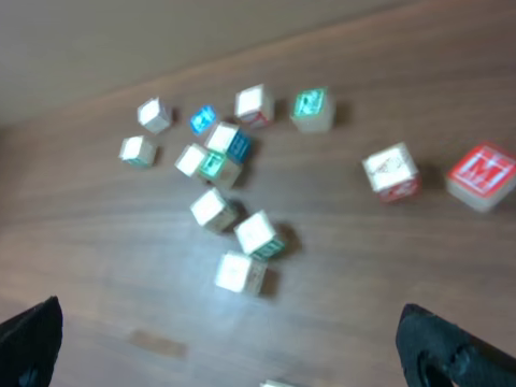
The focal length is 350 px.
Let's figure out how wide the pale cube at x=262, y=245 is. Tell me briefly. -> 0.034 m wide.
